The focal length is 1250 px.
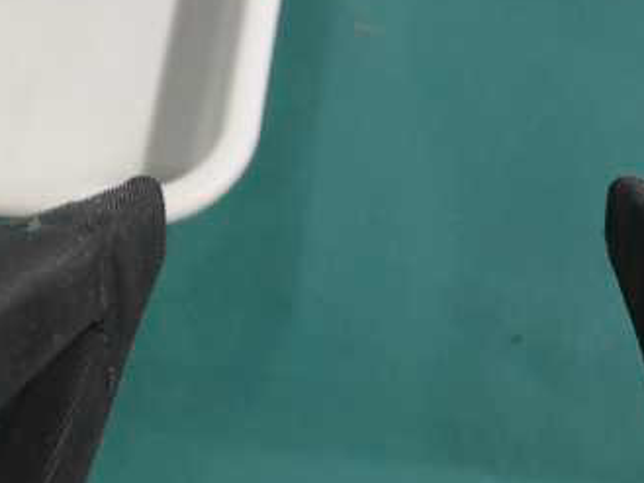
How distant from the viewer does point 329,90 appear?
1.321ft

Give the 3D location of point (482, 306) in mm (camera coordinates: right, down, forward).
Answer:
(48, 19, 373)

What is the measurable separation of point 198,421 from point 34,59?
13.4cm

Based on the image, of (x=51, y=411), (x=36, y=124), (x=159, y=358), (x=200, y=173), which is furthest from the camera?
(x=36, y=124)

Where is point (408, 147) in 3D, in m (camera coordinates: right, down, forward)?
(0.027, -0.030, 0.393)

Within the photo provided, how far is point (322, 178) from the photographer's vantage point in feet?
1.282

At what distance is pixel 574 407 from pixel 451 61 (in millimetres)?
120

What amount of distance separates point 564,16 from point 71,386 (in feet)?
0.994

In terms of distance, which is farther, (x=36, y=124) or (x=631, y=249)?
(x=36, y=124)

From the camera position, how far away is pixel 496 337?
0.369 metres

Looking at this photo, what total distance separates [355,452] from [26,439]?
23.0 centimetres

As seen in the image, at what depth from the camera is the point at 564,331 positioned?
0.368 meters

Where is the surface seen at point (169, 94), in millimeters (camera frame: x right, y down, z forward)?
(-49, -48, 403)

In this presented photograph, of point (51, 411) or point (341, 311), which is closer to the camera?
point (51, 411)

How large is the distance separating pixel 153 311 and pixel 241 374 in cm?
3.3

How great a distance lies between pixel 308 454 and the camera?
1.178ft

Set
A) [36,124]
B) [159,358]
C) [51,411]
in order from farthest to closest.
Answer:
[36,124] > [159,358] > [51,411]

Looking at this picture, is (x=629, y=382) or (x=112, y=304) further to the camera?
(x=629, y=382)

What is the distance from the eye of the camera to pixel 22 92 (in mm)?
406

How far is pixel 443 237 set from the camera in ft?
1.252

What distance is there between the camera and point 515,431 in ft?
1.175

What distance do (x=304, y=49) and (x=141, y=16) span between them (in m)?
0.056

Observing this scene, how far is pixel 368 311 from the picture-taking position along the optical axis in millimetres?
374
